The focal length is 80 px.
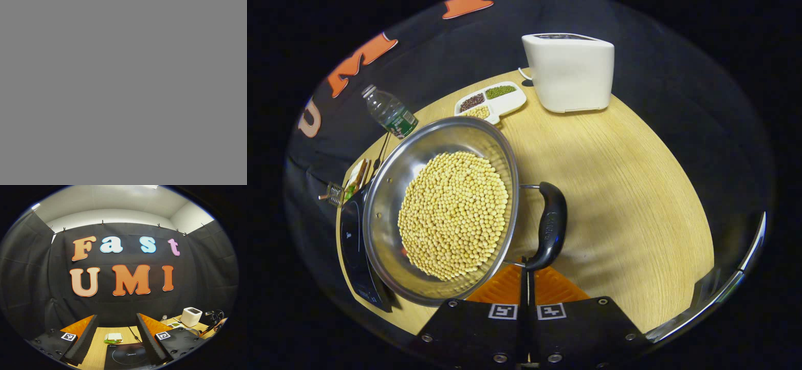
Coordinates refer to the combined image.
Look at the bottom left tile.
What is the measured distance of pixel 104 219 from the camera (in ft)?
2.94

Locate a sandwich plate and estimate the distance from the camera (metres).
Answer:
[113,338], 0.438 metres

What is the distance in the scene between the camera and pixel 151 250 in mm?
752

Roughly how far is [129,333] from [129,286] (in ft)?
1.56

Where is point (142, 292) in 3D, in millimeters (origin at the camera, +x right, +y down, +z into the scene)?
(177, 157, 713)

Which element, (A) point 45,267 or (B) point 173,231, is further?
(B) point 173,231

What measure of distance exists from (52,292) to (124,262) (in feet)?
2.65

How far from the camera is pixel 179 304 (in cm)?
75.5

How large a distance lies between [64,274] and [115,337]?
78.9 cm

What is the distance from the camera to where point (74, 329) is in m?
0.07

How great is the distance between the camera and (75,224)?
85.1 centimetres

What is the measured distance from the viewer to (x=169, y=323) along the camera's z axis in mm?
615

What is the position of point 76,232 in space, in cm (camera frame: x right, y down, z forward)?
(-52.7, -59.9, 71.3)

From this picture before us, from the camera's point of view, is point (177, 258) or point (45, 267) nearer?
point (45, 267)

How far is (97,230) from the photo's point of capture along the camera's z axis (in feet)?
2.43

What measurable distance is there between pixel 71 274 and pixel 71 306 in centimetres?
38.9

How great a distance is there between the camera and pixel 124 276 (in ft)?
2.27

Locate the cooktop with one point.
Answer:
[130,355]
